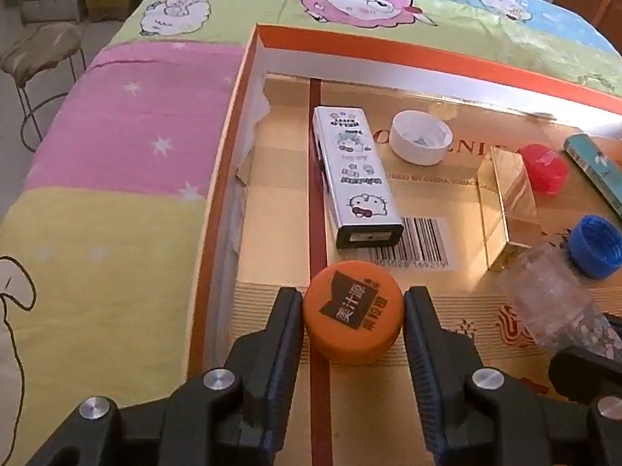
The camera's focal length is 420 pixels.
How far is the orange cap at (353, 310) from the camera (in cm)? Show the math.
True span ~ 3.1 cm
Edge pixels: (353, 260), (353, 364)
Span in pixels = 364 - 260 = 104 px
Distance from the camera = focal length * true span / span in pixels = 420 * 3.1 / 104 = 12.5 cm
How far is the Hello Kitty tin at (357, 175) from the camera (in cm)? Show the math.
True span ~ 2.5 cm
Edge pixels: (325, 182), (384, 170)
Span in pixels = sqrt((384 - 325)**2 + (182 - 170)**2) = 60 px
Distance from the camera = focal length * true span / span in pixels = 420 * 2.5 / 60 = 17.5 cm
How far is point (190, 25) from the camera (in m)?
0.258
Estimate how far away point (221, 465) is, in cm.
6.3
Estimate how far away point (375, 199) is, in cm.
16.1
